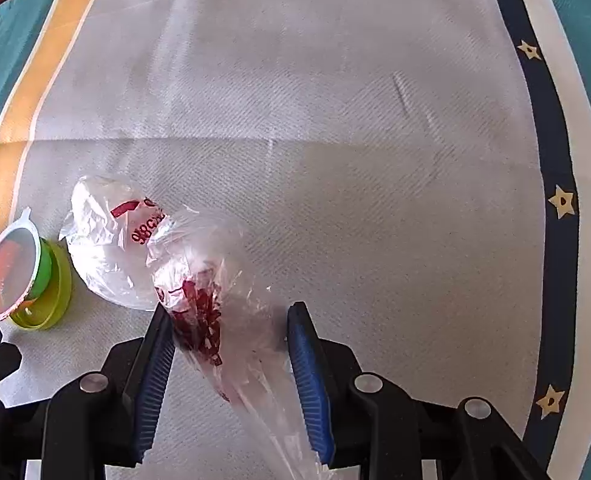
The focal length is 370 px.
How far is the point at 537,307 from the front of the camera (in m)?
0.140

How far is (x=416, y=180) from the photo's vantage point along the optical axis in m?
0.161

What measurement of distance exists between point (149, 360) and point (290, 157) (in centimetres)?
11.7

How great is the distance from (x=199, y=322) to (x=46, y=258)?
0.121 m

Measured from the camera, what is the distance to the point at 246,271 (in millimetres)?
113

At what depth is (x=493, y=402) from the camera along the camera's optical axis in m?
0.135

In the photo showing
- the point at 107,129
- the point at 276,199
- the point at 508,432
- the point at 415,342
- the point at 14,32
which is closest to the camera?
the point at 508,432

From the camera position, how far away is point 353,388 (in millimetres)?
80

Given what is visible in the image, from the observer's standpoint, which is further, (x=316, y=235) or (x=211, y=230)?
(x=316, y=235)

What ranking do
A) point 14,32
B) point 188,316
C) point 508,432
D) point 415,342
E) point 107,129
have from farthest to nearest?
point 14,32 > point 107,129 > point 415,342 > point 188,316 > point 508,432

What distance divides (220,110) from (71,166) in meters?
0.100

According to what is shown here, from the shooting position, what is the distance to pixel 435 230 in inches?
6.11

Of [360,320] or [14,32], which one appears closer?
[360,320]

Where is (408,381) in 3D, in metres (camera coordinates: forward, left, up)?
(0.144, -0.049, -0.059)

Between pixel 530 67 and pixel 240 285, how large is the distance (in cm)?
19.0

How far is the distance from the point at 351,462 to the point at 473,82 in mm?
176

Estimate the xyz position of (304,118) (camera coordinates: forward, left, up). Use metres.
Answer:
(0.175, -0.005, 0.058)

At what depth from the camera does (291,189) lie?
0.169 meters

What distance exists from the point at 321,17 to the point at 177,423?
0.228 metres

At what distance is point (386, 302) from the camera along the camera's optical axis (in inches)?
6.03

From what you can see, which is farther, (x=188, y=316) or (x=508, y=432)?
(x=188, y=316)

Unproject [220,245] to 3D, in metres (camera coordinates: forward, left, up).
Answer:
(0.109, 0.022, -0.002)

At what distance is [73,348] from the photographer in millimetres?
171
